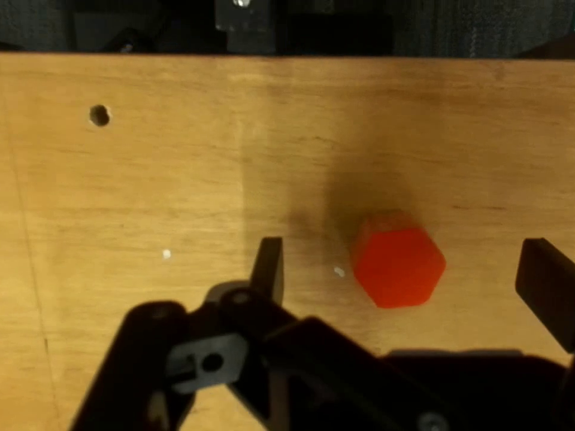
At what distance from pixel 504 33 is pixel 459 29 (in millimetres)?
98

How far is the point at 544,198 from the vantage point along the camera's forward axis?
199 mm

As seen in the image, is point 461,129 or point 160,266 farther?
point 160,266

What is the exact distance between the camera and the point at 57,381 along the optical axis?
239 millimetres

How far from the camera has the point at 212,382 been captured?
0.116 meters

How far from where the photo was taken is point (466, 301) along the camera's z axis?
8.40 inches

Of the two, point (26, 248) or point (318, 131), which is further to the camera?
point (26, 248)

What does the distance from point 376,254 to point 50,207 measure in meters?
0.153

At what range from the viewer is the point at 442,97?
192 mm

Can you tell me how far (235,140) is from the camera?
0.203 m

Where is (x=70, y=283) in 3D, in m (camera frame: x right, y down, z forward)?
(-0.105, 0.033, 0.225)

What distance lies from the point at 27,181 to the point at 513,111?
22.4cm

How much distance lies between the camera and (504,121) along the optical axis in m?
0.192

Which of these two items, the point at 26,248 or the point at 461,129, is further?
the point at 26,248

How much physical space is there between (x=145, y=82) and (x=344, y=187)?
0.099 m

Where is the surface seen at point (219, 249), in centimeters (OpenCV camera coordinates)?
(-3.2, 1.7, 21.6)

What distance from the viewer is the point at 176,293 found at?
0.731 ft

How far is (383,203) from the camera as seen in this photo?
0.672 feet

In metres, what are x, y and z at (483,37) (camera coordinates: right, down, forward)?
(0.414, -0.377, 0.899)

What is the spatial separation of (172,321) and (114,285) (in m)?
0.133

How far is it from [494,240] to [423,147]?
0.191 ft
